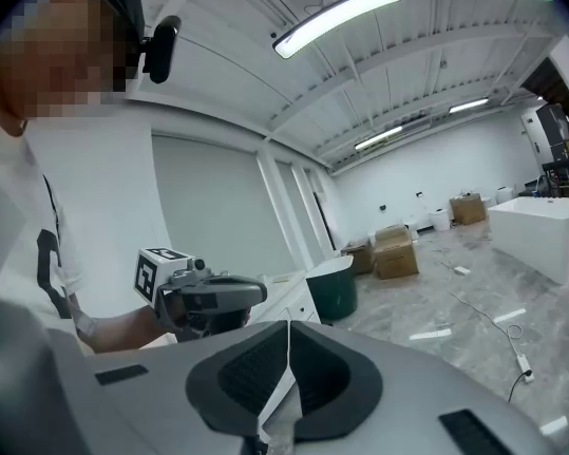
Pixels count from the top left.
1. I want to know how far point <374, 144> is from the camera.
Approximately 3.80 m.
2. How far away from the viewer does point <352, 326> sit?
The depth is 1.40 m.
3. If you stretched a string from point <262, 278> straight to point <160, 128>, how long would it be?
It comes to 1.83 m.
